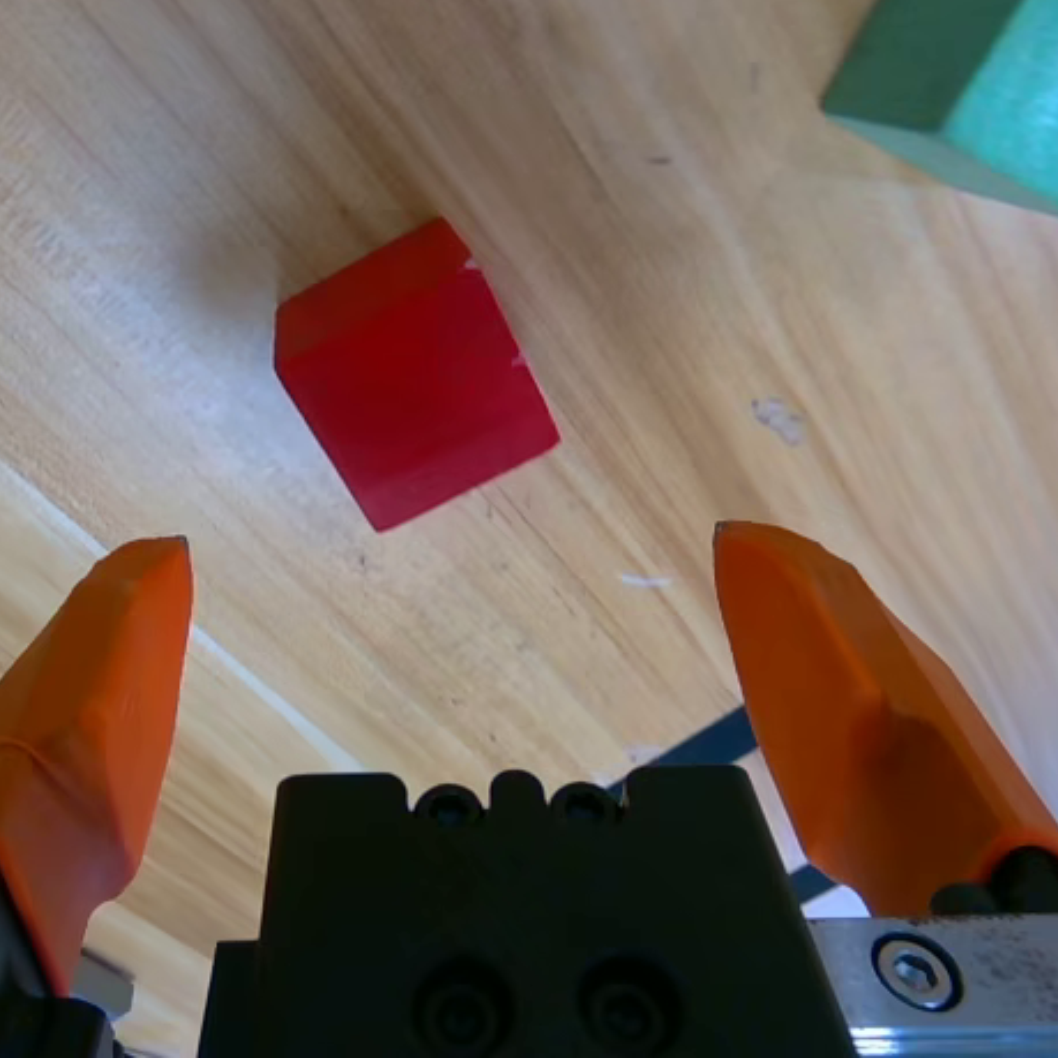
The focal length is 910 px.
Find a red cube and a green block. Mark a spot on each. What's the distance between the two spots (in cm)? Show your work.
Red cube: at (404, 367), depth ≈ 15.9 cm
Green block: at (987, 72), depth ≈ 14.6 cm
Offset in the image plane ≈ 10.6 cm
Depth offset = 15.9 - 14.6 = 1.3 cm
Distance = √(offset in the image plane² + depth offset²) = √(10.6² + 1.3²) = 10.7 cm
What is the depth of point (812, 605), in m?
0.11
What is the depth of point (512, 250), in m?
0.19
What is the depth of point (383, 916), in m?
0.07
